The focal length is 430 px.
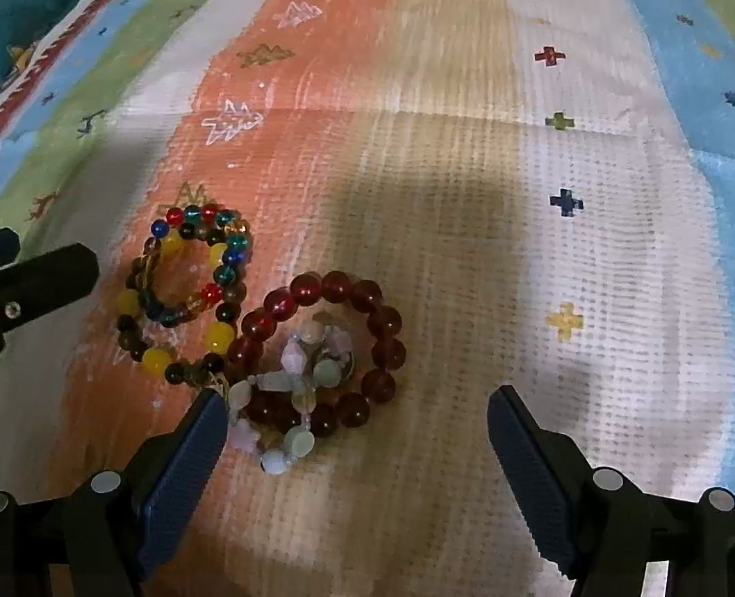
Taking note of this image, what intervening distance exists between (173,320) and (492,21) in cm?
28.2

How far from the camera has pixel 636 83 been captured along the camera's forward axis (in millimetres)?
207

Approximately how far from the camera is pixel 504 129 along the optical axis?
0.205 meters

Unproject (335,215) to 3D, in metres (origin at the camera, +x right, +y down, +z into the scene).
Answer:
(-0.015, -0.039, 0.199)

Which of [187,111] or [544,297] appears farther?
[187,111]

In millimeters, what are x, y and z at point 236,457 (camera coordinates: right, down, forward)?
(-54, 66, 161)

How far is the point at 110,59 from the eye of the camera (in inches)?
12.43

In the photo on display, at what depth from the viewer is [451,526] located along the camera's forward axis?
0.138m

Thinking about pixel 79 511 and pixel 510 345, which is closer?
pixel 79 511

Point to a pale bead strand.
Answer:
[299, 443]

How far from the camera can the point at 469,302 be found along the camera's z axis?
173 millimetres

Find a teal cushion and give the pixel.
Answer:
(19,3)

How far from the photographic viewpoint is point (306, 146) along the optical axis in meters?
0.220

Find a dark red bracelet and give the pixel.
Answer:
(328, 350)

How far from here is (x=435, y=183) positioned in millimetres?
198

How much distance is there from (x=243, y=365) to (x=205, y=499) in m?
0.060

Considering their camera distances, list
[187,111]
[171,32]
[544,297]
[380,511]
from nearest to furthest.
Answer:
[380,511], [544,297], [187,111], [171,32]

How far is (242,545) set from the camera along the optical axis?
146mm

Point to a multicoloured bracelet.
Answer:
[185,294]

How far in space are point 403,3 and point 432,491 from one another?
0.324m

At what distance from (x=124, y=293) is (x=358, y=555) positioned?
164 mm
